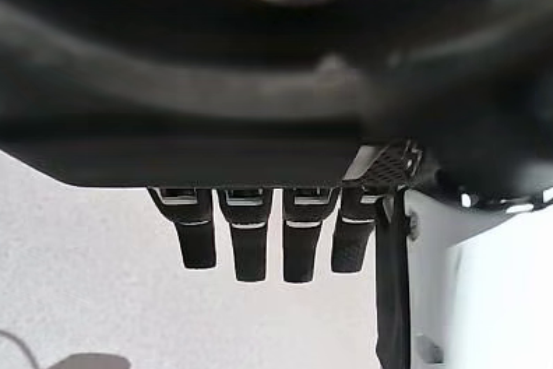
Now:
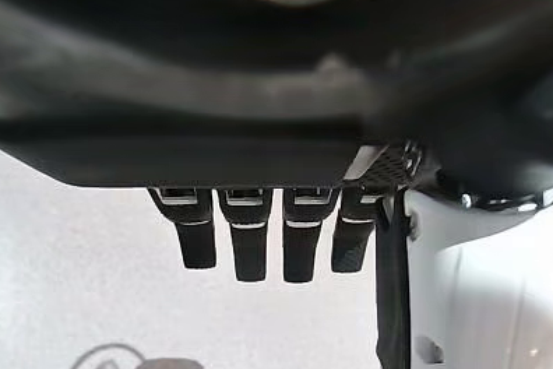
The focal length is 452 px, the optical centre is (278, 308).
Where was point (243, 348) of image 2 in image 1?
[153, 352]
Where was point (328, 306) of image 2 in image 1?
[251, 323]
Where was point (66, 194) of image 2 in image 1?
out of view
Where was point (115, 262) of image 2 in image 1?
[24, 235]
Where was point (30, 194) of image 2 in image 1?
out of view
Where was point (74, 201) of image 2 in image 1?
out of view
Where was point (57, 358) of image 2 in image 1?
out of view
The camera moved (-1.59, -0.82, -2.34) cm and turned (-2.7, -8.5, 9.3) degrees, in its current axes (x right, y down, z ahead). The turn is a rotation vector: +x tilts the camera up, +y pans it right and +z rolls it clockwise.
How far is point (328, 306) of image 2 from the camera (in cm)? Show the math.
Match in image 1: (251, 323)
Lens distortion: small
With the camera's turn undone = (251, 323) rotated by (2.7, 8.5, -9.3) degrees = (319, 300)
Shift in x = 319 - 328 = -9 px, too small to triangulate
Depth ≈ 67.0 cm
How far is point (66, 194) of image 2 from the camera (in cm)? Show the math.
Match in image 1: out of view, so can't triangulate
Depth ≈ 59.6 cm
